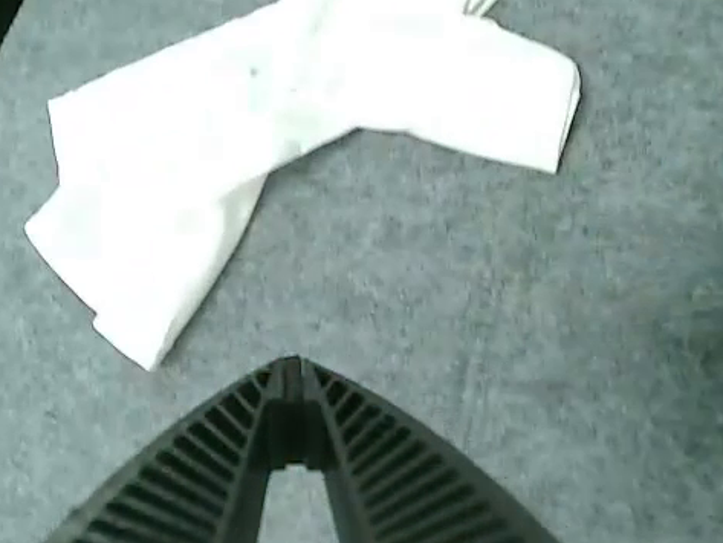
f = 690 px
The surface at (x=208, y=274) has a depth from the camera of 36.7 cm.
The surface at (x=687, y=100) has a depth from the camera of 35.4 cm.
The white shirt at (x=301, y=121) has a depth from the camera of 37.4 cm.
The surface at (x=330, y=170) has a depth from the camera of 38.9 cm.
The surface at (x=268, y=346) has a depth from the camera of 36.2 cm.
